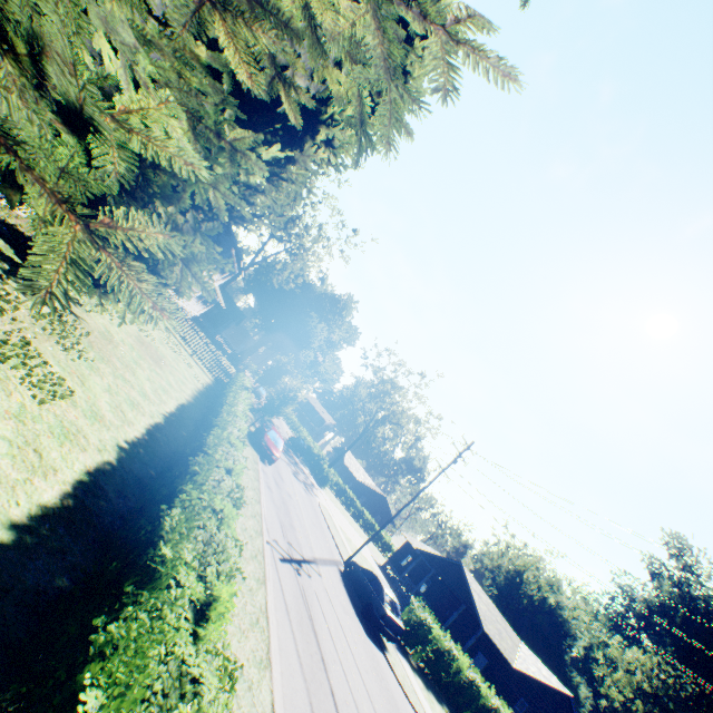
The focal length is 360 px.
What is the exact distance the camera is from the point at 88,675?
2.22 metres

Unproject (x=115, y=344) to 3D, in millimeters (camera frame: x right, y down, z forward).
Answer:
(-8779, -426, 12977)

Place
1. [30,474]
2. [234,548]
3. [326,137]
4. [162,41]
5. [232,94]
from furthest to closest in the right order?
[326,137], [232,94], [30,474], [234,548], [162,41]

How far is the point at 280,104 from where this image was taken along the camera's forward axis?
11.6m

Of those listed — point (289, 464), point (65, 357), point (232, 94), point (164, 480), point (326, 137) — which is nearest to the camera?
point (164, 480)

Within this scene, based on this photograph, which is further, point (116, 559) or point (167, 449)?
point (167, 449)

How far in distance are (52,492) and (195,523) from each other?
265cm

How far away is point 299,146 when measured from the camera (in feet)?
40.3

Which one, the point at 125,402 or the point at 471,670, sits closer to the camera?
the point at 125,402

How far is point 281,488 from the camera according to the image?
21.8 meters

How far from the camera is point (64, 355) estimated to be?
8.89m

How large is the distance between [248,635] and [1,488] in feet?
17.5

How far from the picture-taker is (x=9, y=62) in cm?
210

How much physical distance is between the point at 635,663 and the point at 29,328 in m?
65.4

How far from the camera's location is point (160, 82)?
163 inches

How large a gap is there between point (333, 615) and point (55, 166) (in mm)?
15756

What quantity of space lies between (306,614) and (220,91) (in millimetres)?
13235

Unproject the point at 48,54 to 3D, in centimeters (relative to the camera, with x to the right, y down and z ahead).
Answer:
(-163, -160, 188)

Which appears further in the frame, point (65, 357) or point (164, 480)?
point (65, 357)

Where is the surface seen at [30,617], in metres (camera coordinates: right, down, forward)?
(-3.60, 2.89, 3.94)

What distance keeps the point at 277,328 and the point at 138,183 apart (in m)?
66.7

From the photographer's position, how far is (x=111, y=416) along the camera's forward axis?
29.2 ft

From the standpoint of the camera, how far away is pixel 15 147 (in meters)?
2.12
